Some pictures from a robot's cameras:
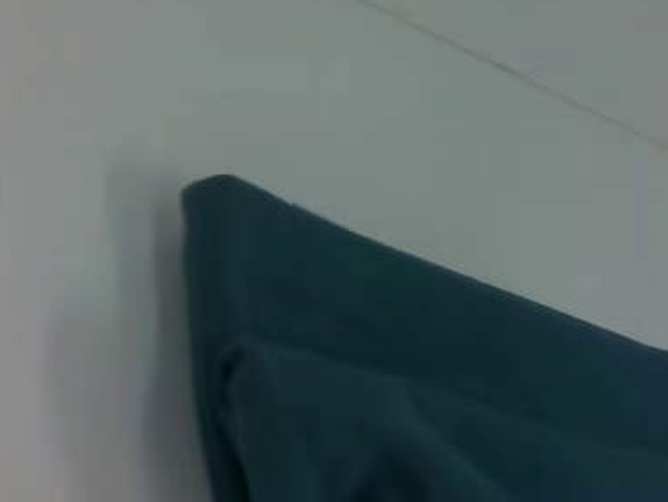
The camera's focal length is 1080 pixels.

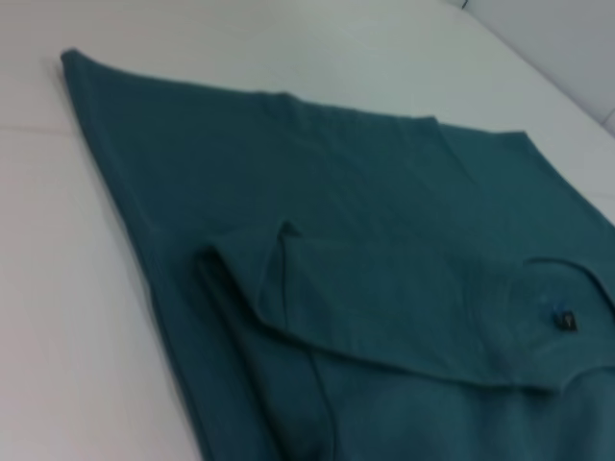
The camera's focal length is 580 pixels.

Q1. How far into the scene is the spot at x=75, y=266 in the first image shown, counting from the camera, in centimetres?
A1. approx. 22.1 centimetres

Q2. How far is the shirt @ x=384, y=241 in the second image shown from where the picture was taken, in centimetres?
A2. approx. 40.8 centimetres

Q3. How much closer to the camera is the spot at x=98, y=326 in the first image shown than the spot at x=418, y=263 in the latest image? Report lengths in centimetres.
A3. 19.0 centimetres

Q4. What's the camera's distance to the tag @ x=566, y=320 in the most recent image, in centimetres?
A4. approx. 43.5 centimetres

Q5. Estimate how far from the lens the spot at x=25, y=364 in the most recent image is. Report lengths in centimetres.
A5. approx. 23.1 centimetres

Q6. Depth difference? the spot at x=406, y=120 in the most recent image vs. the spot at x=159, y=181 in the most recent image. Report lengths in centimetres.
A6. approx. 24.2 centimetres

